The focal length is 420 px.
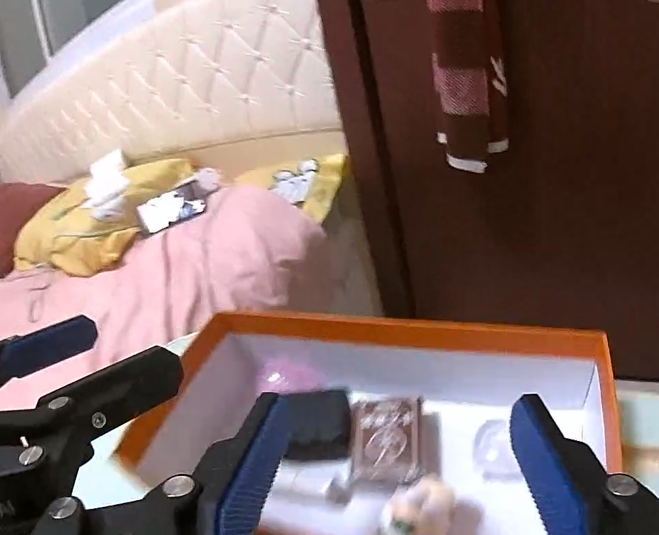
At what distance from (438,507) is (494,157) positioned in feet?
1.99

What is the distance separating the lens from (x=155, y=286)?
639 mm

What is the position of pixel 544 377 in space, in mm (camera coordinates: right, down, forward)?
(112, 58, 197)

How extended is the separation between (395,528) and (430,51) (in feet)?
2.11

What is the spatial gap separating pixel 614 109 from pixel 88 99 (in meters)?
1.25

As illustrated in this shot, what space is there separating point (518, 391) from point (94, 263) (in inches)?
32.04

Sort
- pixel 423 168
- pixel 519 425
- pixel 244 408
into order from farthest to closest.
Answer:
pixel 423 168
pixel 244 408
pixel 519 425

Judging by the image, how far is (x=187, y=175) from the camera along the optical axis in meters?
0.92

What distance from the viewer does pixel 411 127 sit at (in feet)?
2.25

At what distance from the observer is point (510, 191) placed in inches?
26.19

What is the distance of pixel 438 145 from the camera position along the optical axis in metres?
0.68

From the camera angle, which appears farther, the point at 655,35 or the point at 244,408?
the point at 655,35

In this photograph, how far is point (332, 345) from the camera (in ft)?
0.82

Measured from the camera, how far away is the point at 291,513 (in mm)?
208

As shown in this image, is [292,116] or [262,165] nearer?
[292,116]

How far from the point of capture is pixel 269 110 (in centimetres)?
78.9

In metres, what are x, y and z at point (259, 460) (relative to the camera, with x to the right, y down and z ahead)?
(-0.018, 0.045, 0.092)

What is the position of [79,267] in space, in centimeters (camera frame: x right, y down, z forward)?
(-53.2, -0.7, 78.2)

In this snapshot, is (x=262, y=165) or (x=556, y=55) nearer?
(x=556, y=55)

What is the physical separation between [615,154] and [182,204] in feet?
2.63

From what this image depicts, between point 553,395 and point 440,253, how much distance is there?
0.63 meters

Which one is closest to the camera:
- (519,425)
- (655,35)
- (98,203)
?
(519,425)

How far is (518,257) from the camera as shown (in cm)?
73.1
